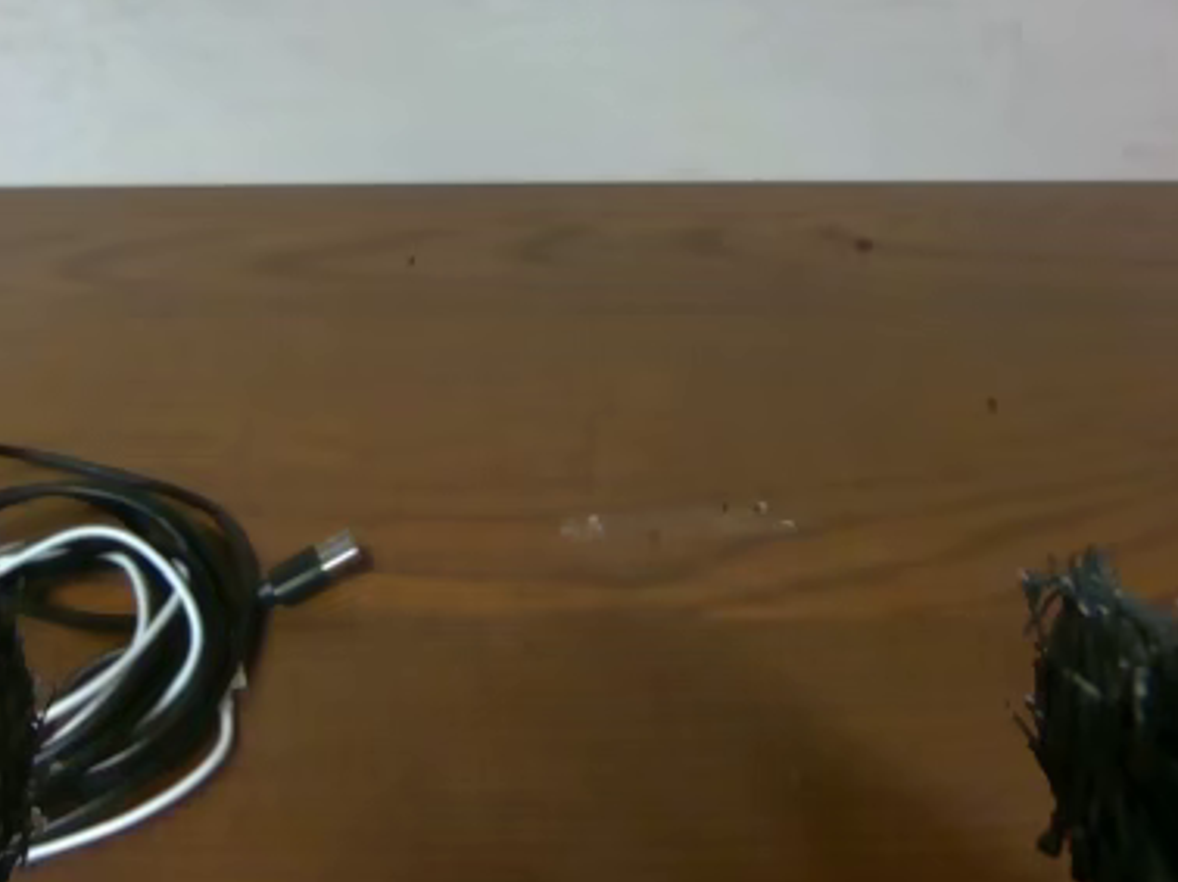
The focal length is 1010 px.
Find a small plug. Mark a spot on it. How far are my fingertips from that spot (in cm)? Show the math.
Where the fingertips would meet: at (511, 697), depth ≈ 9.5 cm
Small plug: at (325, 562), depth ≈ 32.9 cm
Ahead = object depth − fingertip depth = 32.9 − 9.5 = 23.4 cm
Right of the fingertips ≈ -6.1 cm
Down from the fingertips ≈ 4.2 cm
Distance = √(ahead² + right² + down²) = √(23.4² + (-6.1)² + 4.2²) = 24.5 cm
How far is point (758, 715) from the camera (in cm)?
28.7
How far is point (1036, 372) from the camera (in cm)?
43.2
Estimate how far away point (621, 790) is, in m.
0.27
